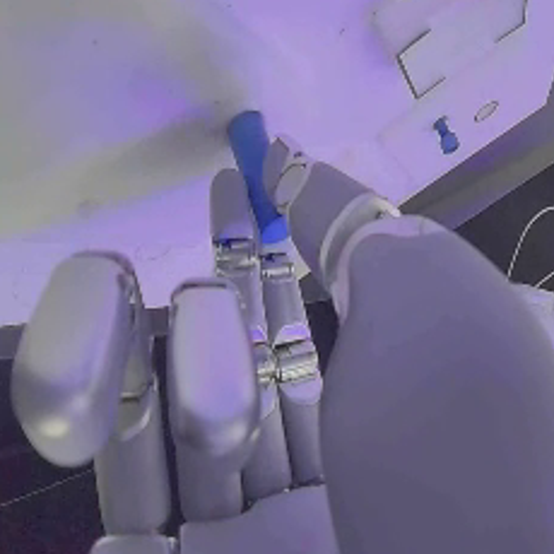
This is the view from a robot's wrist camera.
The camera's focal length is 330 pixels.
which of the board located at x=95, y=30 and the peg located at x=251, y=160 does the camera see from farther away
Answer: The peg lies farther out.
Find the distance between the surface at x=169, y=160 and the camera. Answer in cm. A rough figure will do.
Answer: About 14 cm from the camera.
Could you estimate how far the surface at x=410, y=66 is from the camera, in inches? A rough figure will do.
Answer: Maybe 5 in.
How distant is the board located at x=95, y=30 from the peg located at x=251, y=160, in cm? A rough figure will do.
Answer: The distance is about 7 cm.
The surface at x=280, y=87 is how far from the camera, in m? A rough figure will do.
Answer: Estimated at 0.14 m.
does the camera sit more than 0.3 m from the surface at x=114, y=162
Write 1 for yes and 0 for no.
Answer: 0
